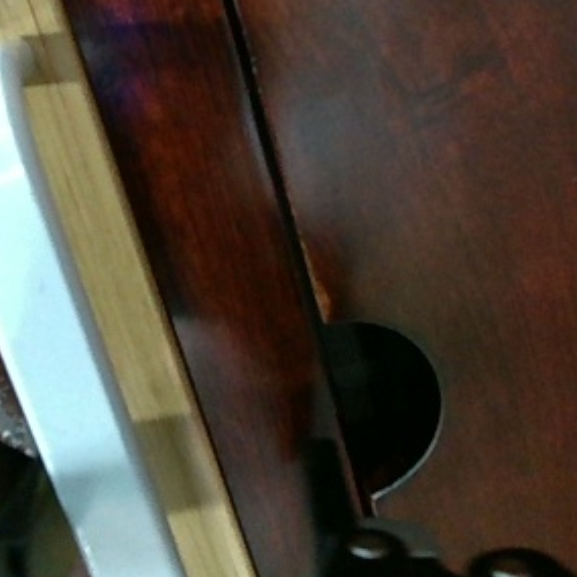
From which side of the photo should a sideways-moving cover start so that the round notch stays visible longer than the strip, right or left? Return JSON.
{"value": "left"}

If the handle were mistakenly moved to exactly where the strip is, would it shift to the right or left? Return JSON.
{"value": "right"}

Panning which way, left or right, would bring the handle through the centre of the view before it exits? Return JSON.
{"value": "left"}

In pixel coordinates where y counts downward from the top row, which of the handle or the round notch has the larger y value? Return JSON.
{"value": "the round notch"}

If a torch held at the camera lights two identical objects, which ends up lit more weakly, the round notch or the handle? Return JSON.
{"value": "the round notch"}

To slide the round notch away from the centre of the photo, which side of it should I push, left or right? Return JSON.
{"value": "left"}

